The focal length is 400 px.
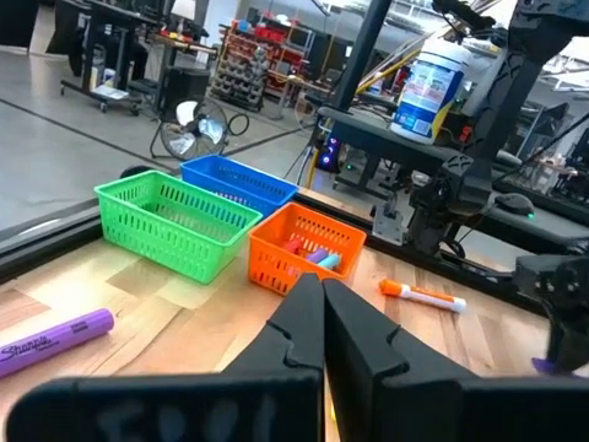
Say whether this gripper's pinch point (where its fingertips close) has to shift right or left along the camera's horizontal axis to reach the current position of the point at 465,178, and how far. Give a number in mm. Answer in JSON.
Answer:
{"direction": "right", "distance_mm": 232}

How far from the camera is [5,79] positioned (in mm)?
3623

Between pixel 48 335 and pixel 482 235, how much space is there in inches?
35.69

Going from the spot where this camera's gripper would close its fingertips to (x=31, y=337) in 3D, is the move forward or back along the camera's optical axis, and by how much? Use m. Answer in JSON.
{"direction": "forward", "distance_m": 0.146}

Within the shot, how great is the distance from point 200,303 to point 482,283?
1.477 feet

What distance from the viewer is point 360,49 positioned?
96.7 centimetres

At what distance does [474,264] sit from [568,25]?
0.357m

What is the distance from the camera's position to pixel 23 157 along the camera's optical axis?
2372 millimetres

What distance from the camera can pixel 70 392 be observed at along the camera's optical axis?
0.035 metres

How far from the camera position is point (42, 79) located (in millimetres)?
3973

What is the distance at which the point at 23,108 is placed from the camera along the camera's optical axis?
3134 millimetres

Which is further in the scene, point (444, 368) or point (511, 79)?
point (511, 79)

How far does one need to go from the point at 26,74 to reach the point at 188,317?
4.722 meters

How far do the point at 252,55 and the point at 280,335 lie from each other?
499.8cm

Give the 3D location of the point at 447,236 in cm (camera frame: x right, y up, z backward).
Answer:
(25.4, -2.6, -66.4)

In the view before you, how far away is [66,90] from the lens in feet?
12.838

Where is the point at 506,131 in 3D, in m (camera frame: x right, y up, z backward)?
(0.297, 0.125, -0.559)

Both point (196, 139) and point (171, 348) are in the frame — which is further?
point (196, 139)

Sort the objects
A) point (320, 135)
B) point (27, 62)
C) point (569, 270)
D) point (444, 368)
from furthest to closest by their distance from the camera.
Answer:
point (27, 62), point (320, 135), point (569, 270), point (444, 368)

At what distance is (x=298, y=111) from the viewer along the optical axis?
5355 mm

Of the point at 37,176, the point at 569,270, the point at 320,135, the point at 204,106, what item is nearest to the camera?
the point at 569,270

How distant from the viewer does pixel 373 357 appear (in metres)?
0.064

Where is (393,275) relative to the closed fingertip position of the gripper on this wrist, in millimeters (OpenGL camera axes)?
(132, -58, -461)

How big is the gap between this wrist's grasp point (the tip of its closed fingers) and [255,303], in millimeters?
303

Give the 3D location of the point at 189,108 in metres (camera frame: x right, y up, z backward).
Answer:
(-0.839, 0.895, -3.165)

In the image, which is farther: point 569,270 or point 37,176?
point 37,176

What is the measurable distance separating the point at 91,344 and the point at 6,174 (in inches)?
92.33
